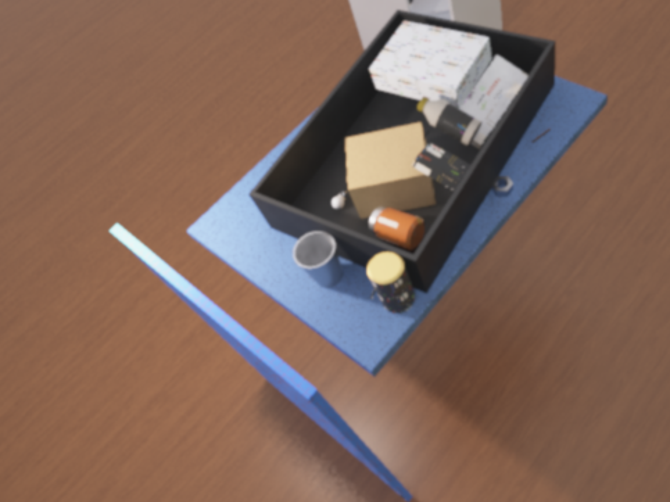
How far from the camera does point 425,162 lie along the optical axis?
1147 millimetres

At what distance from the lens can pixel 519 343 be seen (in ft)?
5.776

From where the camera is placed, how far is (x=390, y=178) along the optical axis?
3.945ft

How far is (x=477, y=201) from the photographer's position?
3.956ft

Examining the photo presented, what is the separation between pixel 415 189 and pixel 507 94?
0.291 meters

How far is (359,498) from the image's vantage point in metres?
1.657

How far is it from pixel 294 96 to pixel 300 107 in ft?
0.266

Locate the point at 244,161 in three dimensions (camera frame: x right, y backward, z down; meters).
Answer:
(-0.358, -2.538, -0.364)

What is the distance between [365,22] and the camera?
7.992 ft

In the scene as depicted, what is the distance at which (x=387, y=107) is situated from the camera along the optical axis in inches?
57.46

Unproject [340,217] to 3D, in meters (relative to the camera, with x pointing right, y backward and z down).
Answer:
(0.015, -1.315, -0.074)

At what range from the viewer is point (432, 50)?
51.70 inches

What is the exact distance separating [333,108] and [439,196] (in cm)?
31.9

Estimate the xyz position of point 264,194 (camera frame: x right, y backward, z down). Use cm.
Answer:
(-14.3, -129.0, -11.7)

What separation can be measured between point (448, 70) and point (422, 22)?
9.20 inches

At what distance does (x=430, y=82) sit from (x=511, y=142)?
0.209m

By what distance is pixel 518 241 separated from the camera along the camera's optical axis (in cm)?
195.2
